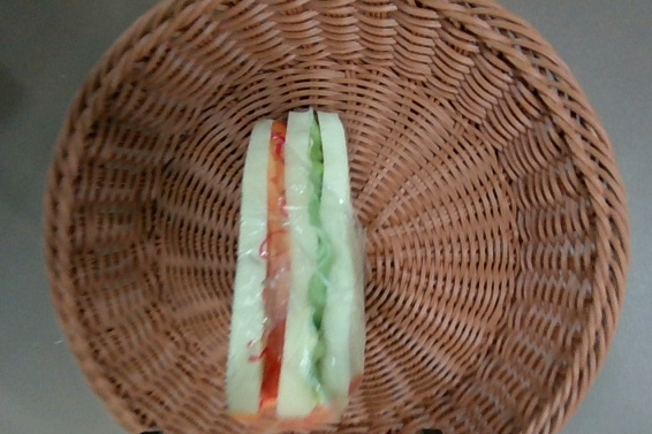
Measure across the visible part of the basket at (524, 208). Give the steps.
Real size ≈ 29.0 cm
Opposite edges: (46, 250), (628, 250)
Apparent size = 628 - 46 = 582 px
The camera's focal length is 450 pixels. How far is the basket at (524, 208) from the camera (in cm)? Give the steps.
Depth = focal length * real size / apparent size = 450 * 29.0 / 582 = 22.4 cm
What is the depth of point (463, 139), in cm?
24.2
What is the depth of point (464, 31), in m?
0.198
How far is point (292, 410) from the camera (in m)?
0.158
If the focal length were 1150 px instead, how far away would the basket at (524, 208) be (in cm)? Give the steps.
Depth = focal length * real size / apparent size = 1150 * 29.0 / 582 = 57.3 cm
